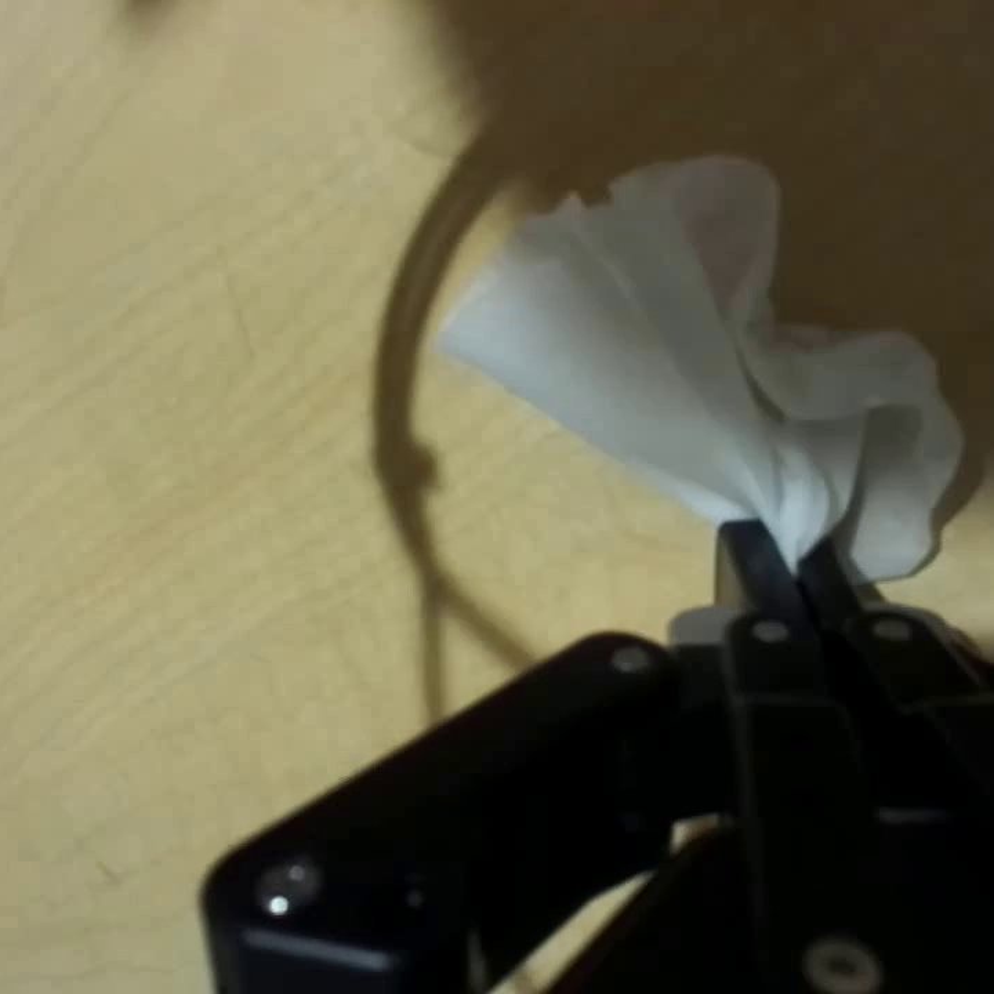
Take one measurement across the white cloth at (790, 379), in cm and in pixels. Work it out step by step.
Actual span ≈ 7.9 cm
Endpoints: (536, 215), (951, 484)
Span in pixels = √((951 − 536)² + (484 − 215)²) = 495 px
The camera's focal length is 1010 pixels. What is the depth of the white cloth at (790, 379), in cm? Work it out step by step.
Depth = focal length × actual span / span in pixels = 1010 × 7.9 / 495 = 16.1 cm
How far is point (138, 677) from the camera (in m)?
0.261
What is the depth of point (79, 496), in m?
0.268
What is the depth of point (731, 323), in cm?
15.6
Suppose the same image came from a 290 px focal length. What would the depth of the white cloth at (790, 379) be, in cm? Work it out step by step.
Depth = focal length × actual span / span in pixels = 290 × 7.9 / 495 = 4.6 cm
